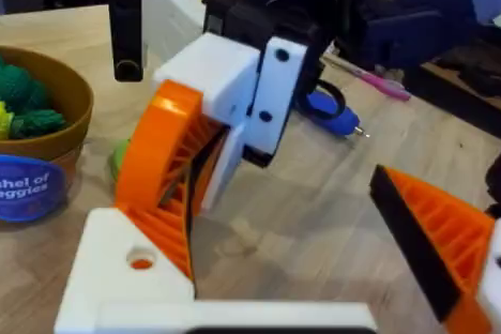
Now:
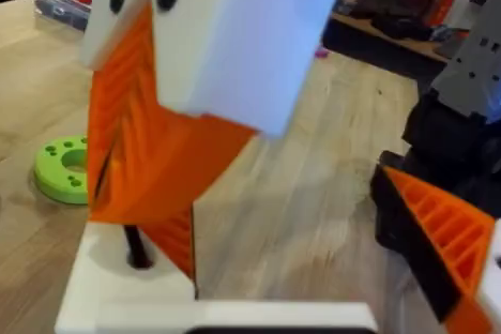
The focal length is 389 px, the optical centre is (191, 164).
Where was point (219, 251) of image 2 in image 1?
[275, 267]
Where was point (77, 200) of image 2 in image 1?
hidden
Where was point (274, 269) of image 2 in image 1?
[327, 297]
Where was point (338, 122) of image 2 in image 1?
[412, 167]
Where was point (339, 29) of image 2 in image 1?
[422, 76]
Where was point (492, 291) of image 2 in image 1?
on the gripper
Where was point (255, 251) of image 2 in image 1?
[310, 275]
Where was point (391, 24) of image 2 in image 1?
[479, 78]
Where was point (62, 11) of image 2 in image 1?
hidden
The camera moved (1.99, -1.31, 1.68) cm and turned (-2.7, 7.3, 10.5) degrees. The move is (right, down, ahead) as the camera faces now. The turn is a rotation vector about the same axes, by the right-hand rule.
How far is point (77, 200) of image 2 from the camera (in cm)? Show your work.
Same point in image 1: hidden, so can't triangulate
Depth by eye ≈ 36.4 cm
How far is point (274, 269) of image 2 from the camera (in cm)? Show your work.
Same point in image 1: (327, 297)
Lens distortion: small
Corrected for the turn = (327, 297) rotated by (2.7, -7.3, -10.5) degrees = (291, 251)
Shift in y = 251 - 269 = -18 px
Pixels from centre = 251 - 164 = 87 px
Depth = (focal length × move down - pixels from centre × move ahead) / shift = (389 × (-1.31) - 87 × 1.68) / (-18) = (-509.59 - 146.16) / (-18) = -655.75 / (-18) = 36.4 cm
